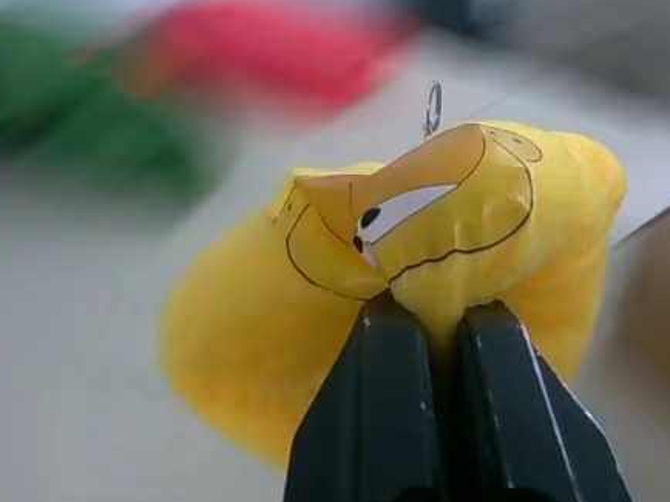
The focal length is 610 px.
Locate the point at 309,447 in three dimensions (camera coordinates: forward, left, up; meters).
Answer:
(0.064, 0.003, -0.021)

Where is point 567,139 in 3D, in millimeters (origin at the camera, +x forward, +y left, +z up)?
(100, -39, 19)

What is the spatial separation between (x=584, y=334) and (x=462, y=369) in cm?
4.5

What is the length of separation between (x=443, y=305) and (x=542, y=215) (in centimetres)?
2.0

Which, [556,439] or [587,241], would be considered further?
[587,241]

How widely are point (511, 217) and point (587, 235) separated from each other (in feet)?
0.058

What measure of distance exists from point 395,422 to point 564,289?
0.045 meters

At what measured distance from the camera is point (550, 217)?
0.085m

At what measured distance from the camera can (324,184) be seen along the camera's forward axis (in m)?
0.103

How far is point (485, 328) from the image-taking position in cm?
7.2

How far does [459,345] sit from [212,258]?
0.064m

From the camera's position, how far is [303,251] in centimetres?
10.5

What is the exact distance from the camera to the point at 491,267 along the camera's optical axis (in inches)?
3.15

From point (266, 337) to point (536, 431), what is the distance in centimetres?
6.0

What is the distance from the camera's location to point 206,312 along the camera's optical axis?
4.67 inches

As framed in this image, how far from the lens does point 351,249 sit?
9.6 cm

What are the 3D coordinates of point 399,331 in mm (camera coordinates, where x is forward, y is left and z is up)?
(73, -8, -10)

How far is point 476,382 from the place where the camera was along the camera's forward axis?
0.067 m

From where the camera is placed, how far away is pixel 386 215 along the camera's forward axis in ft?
0.287

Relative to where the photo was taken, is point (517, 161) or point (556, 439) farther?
point (517, 161)
